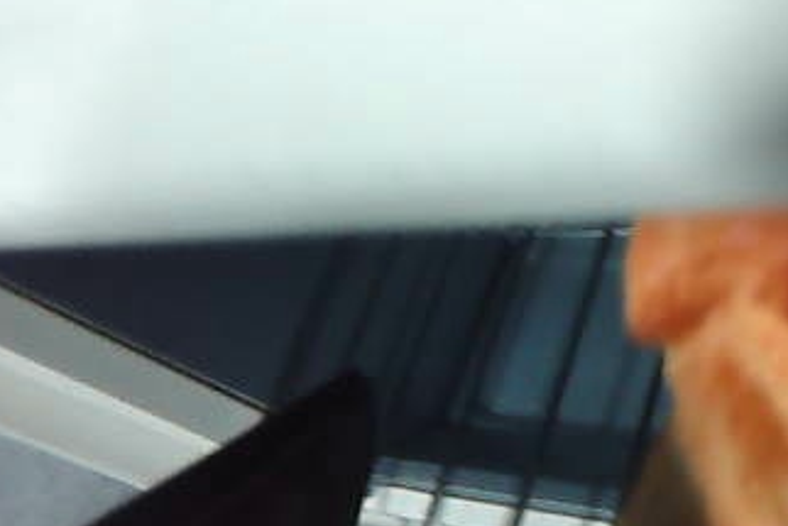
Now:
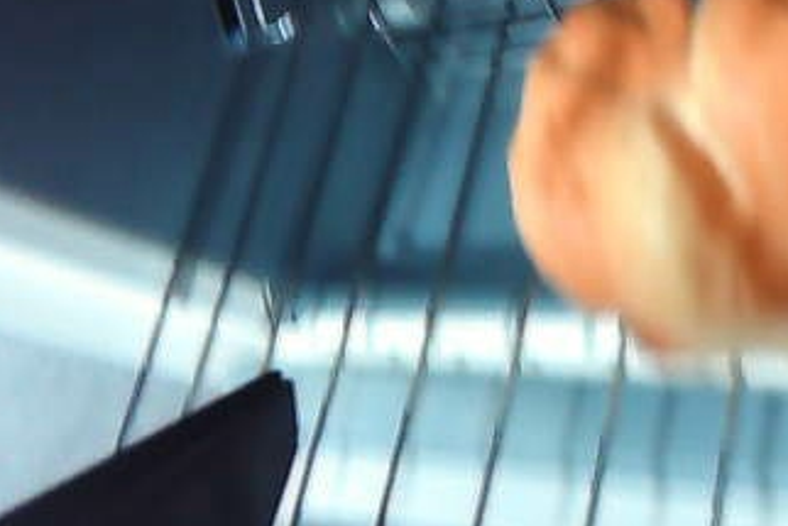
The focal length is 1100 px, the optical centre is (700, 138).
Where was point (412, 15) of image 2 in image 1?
hidden
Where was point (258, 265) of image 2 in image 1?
hidden
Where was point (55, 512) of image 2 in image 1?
on the gripper
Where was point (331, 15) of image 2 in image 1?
hidden
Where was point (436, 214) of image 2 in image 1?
[519, 385]
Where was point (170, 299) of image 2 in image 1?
hidden
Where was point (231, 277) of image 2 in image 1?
hidden
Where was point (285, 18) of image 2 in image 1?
hidden
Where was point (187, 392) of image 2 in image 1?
out of view
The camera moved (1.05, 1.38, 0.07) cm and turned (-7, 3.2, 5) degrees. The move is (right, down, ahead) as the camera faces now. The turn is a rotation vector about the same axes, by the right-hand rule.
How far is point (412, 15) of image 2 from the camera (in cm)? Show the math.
Same point in image 1: hidden, so can't triangulate
Depth ≈ 31.8 cm
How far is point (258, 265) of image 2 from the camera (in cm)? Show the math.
Same point in image 1: hidden, so can't triangulate
Depth ≈ 28.0 cm
